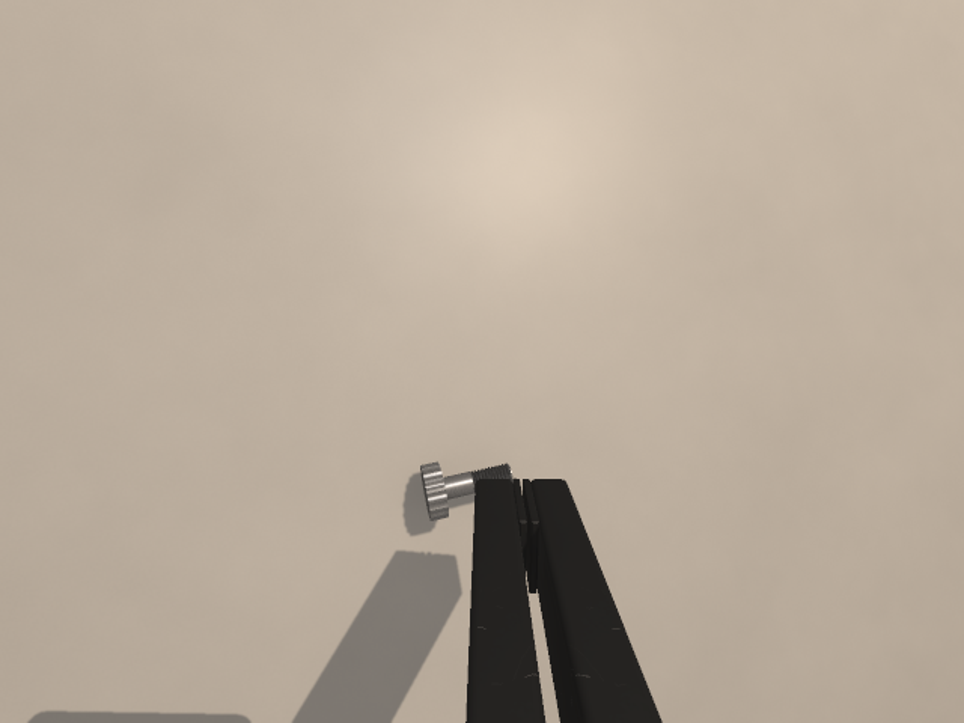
In the wrist-mounted camera's frame, is an up or a down shift needed to point at the spot at (94, 648)? Answer in a sentence.

Aiming the end effector at the spot at (94, 648) requires, in the camera image, a move down.

How far does the hand have to reach forward to get level with the bolt? In millimeters, please. Answer in a sentence.

The approach depth from the fingertips to the bolt is about 35 mm.

What's the left-right, up-down, front-back correction to get the jaws on the spot at (35, 48)? In millimeters, please. Answer in a sentence.

In gripper coordinates, the offset from the fingertips to the spot at (35, 48) is 159 mm to the left, 135 mm up and 58 mm forward.

In the wrist view, how should the gripper be shifted to sit in line with the spot at (902, 530)? In millimeters, please. Answer in a sentence.

The in-plane displacement between the gripper axis and the spot at (902, 530) amounts to 184 mm to the right and 56 mm down.

Left of the end effector or right of it, where's the bolt? Answer in a sentence.

To reach the bolt, the hand has to go left.

After going 50 mm forward, am I still short of the spot at (902, 530)? (yes/no)

yes

